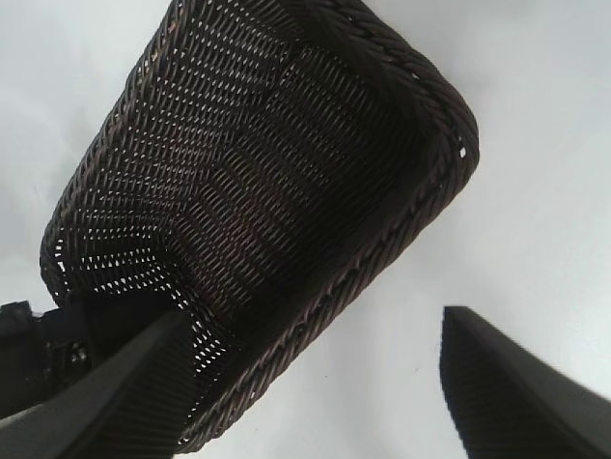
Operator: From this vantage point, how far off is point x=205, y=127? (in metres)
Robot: 0.352 m
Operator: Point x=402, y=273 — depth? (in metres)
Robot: 0.330 m
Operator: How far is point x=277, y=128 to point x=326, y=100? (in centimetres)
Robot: 4.2 cm
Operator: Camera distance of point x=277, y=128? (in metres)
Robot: 0.356 m
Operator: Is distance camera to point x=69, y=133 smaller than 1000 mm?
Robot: yes
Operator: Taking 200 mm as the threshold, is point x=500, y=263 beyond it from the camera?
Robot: yes
